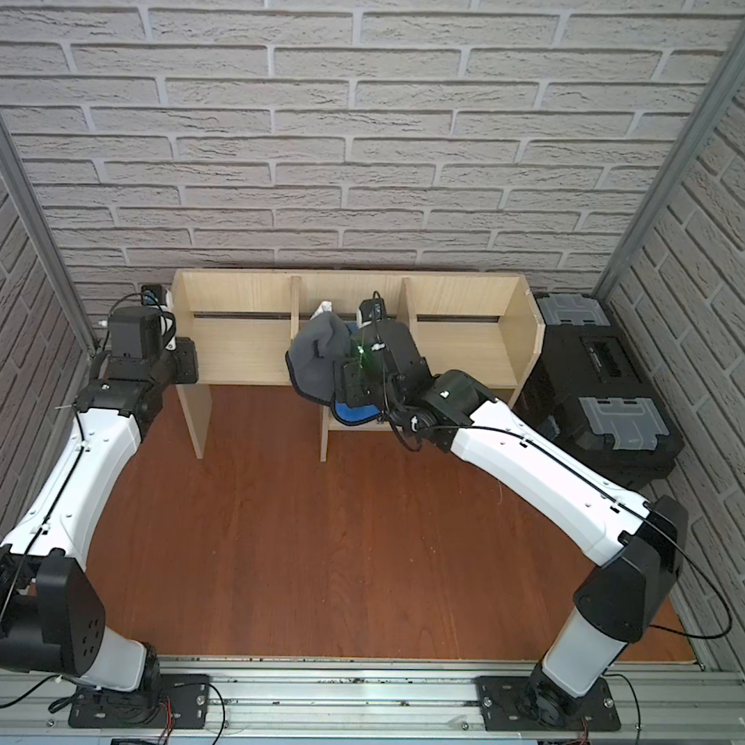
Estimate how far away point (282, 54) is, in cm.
78.7
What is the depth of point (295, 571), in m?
0.886
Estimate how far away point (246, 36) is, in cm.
76.8
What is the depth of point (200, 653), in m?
0.807
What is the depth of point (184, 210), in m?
1.004
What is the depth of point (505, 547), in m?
0.920
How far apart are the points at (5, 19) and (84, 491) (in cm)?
74.9
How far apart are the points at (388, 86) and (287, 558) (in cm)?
81.7
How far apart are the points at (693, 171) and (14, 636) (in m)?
1.204
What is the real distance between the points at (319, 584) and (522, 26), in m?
0.942
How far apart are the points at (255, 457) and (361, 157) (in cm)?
60.8
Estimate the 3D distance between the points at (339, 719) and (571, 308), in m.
0.895
